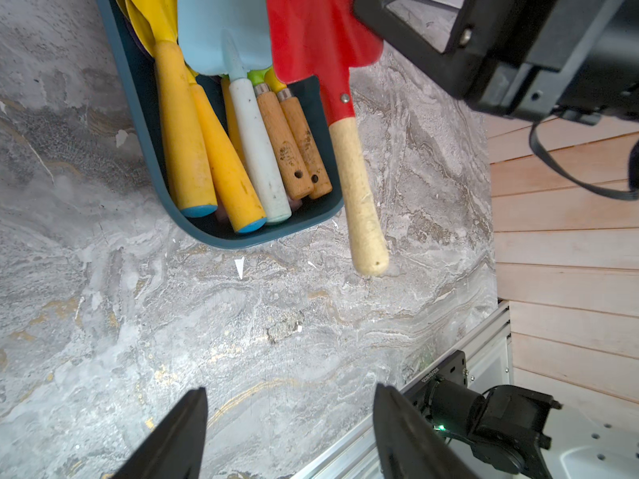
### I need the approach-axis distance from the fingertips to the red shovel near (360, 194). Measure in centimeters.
around 7.2 centimeters

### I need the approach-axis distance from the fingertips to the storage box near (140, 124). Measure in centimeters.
around 9.4 centimeters

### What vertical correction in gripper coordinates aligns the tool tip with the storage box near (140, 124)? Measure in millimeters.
up: 77 millimeters

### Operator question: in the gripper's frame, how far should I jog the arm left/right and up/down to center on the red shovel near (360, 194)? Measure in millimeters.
right: 36 millimeters; up: 47 millimeters

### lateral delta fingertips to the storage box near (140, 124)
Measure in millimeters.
left: 80 millimeters

